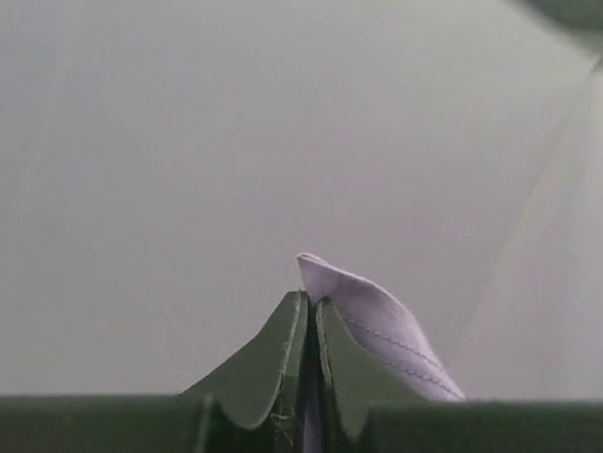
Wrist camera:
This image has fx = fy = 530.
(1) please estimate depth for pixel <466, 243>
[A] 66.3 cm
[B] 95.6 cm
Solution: [B] 95.6 cm
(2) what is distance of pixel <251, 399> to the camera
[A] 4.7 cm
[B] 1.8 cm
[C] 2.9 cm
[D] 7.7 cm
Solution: [D] 7.7 cm
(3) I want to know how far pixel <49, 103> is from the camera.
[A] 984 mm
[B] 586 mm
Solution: [B] 586 mm
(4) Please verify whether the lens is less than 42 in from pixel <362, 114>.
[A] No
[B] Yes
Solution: [B] Yes
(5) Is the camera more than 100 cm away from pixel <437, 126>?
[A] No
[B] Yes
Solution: [A] No
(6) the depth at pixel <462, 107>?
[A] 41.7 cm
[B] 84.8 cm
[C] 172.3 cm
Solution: [B] 84.8 cm
